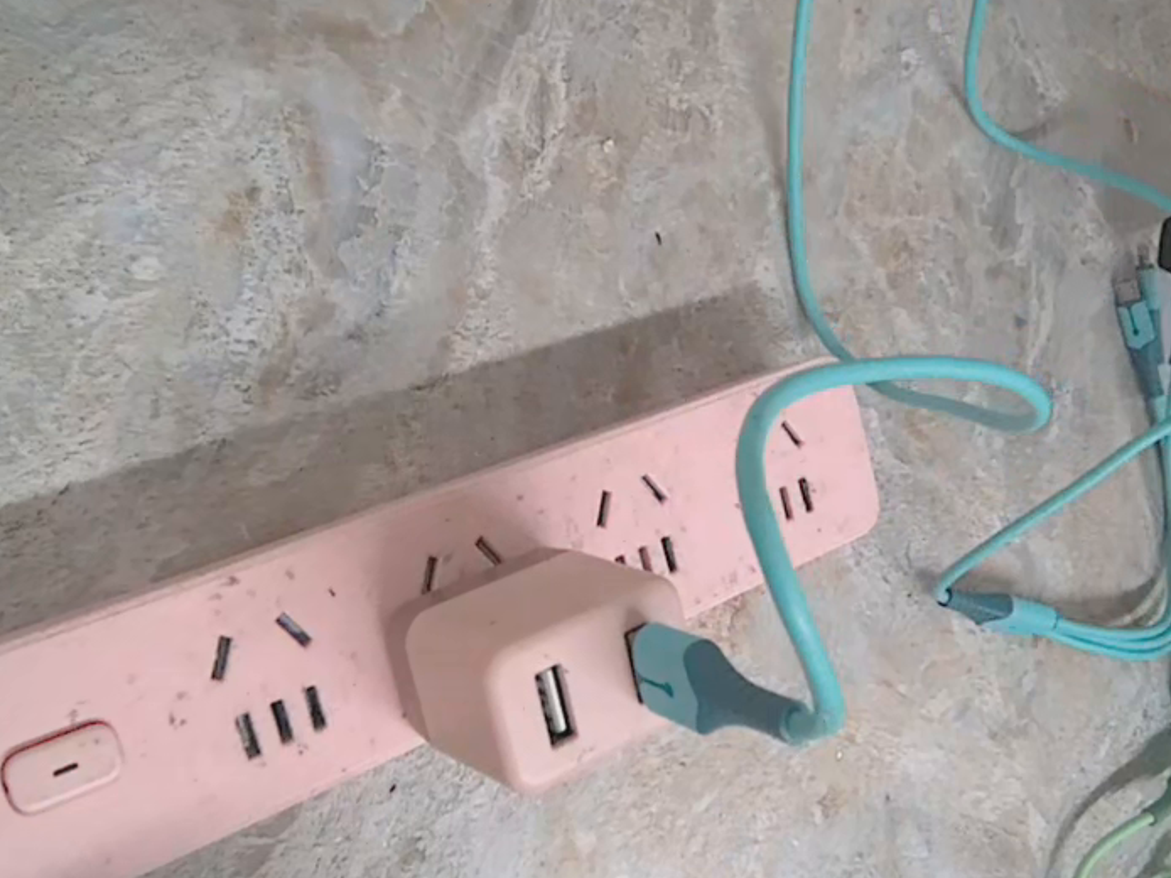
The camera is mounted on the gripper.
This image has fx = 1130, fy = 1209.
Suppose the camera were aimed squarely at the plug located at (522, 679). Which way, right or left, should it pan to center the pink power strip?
Left.

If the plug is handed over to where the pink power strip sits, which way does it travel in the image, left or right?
Left.

